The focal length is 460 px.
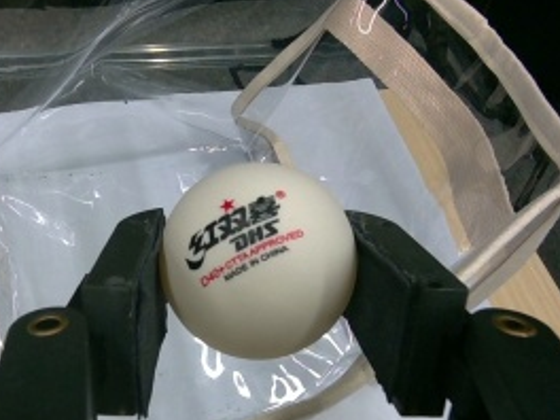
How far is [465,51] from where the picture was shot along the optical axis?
258 millimetres

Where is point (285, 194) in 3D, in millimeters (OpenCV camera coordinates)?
(1, -3, 90)

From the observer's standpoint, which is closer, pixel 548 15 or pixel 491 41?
pixel 491 41

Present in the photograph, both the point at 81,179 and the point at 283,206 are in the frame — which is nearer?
the point at 283,206

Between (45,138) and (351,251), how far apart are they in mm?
318

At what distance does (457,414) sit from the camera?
0.248ft

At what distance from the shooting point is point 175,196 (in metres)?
0.350

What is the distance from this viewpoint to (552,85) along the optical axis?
1.446 m

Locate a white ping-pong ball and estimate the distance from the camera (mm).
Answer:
(255, 255), 83 mm

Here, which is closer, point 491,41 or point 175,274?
point 175,274

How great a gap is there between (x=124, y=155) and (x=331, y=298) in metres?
0.300

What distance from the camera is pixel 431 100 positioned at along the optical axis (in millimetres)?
287

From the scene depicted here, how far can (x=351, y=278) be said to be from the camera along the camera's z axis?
92mm

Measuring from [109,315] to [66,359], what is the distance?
0.012 meters

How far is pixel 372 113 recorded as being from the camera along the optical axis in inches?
18.09

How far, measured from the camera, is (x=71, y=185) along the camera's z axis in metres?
0.327

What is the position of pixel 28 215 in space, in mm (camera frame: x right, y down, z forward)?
(-178, 4, 305)
